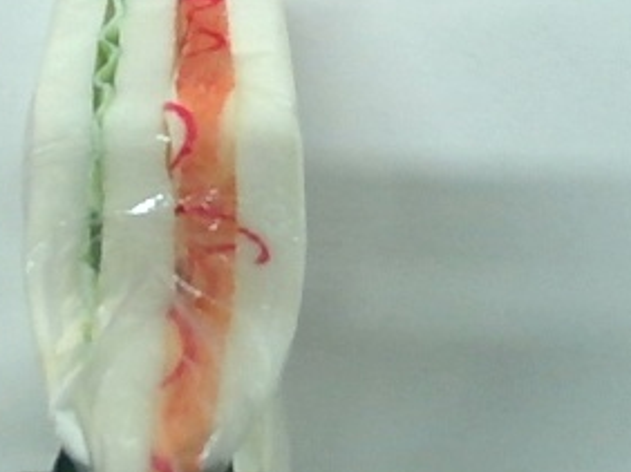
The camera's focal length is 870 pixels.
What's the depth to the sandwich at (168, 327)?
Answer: about 13.2 centimeters
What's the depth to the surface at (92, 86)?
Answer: about 14.3 centimeters
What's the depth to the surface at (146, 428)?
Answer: about 12.6 centimeters
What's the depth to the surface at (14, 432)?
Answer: about 29.7 centimeters
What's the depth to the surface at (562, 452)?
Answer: about 32.1 centimeters
